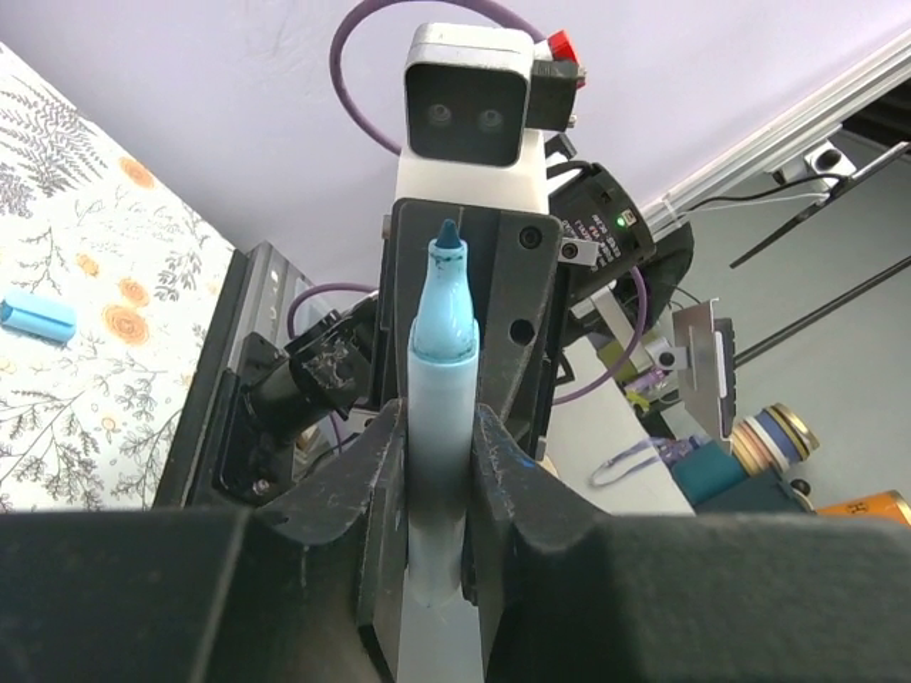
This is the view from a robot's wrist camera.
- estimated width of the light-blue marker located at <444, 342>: 1.4 centimetres.
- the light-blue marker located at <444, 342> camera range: 10.6 centimetres.
